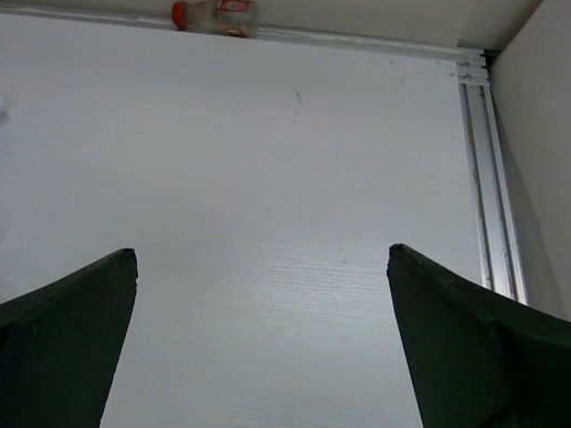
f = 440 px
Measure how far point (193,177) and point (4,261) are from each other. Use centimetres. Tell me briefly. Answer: Roughly 25.7 cm in a straight line.
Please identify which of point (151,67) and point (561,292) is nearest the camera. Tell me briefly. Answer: Point (561,292).
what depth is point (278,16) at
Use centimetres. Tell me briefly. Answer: 75.8 cm, roughly.
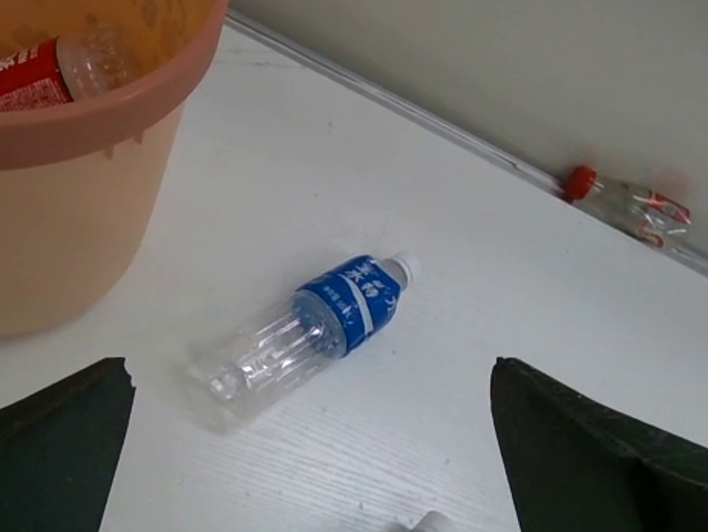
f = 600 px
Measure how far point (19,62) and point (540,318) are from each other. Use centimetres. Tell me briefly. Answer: Roughly 49.9 cm in a straight line.
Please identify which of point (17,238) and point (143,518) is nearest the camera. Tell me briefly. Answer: Point (17,238).
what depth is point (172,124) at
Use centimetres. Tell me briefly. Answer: 31.0 cm, roughly.
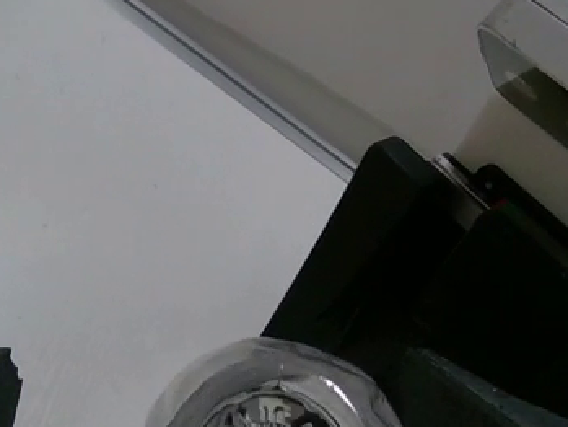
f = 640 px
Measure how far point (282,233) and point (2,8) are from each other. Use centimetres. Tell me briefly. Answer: Roughly 34.7 cm in a straight line.
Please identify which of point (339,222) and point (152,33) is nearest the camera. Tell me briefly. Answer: Point (339,222).
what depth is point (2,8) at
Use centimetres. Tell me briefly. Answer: 60.3 cm, roughly.
